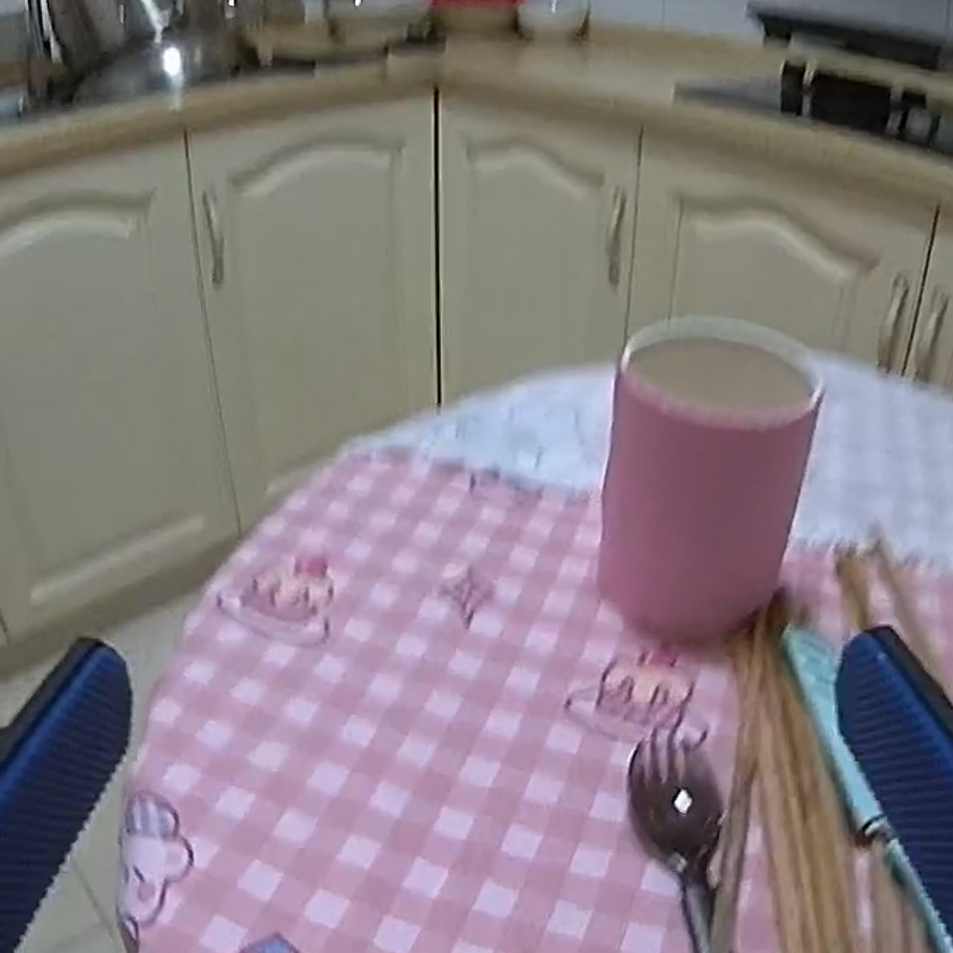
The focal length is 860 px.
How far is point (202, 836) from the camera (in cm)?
25.6
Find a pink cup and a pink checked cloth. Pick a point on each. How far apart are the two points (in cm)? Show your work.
Pink cup: pixel (694, 546), depth: about 32.5 cm
Pink checked cloth: pixel (406, 931), depth: about 23.0 cm
Difference across the image: about 15.1 cm
Depth difference = 32.5 - 23.0 = 9.5 cm
Distance = sqrt(difference across the image^2 + depth difference^2) = sqrt(15.1^2 + 9.5^2) = 17.8 cm
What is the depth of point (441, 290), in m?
1.486
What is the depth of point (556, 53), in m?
1.470
